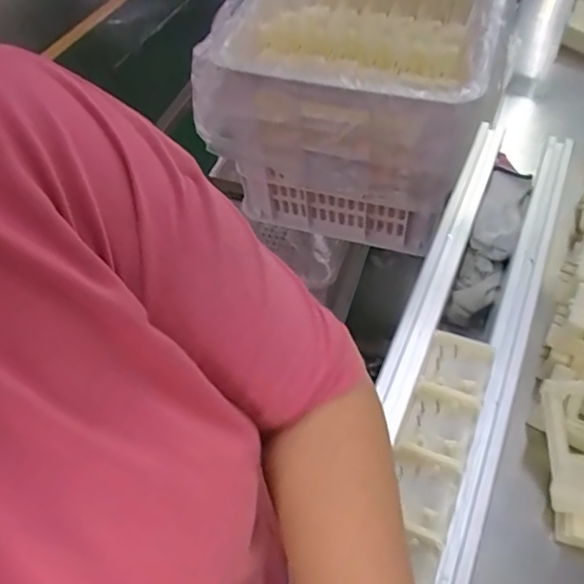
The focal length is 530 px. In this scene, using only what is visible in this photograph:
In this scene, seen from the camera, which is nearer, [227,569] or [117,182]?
[117,182]

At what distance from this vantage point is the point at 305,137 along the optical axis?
71.0 cm

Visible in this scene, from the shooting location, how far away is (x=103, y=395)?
0.667 feet

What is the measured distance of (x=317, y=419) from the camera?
29.1cm

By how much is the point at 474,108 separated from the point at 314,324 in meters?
0.429

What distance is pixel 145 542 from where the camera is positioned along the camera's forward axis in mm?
216

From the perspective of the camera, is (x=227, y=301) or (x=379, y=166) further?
(x=379, y=166)

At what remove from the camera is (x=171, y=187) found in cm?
22.4

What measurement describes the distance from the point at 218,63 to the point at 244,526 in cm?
59.6

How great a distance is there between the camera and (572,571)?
48.8 cm

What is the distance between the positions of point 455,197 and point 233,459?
1.855 ft

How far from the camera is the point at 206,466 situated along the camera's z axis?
0.241 m

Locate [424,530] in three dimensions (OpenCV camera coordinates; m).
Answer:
(0.086, 0.154, 0.349)

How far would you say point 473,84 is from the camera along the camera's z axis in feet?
2.057

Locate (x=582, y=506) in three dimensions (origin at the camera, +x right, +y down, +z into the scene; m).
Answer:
(0.241, 0.177, 0.439)

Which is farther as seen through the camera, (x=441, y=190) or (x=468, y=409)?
(x=441, y=190)

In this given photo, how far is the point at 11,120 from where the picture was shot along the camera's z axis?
0.180 m

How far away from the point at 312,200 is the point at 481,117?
0.327 meters

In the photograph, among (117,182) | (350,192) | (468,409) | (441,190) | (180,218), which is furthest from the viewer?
(350,192)

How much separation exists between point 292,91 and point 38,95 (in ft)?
1.686

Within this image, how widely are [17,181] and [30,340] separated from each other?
54mm

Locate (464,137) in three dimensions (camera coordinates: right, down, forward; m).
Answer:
(0.214, -0.191, 0.633)

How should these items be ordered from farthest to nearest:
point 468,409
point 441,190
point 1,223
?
1. point 441,190
2. point 468,409
3. point 1,223
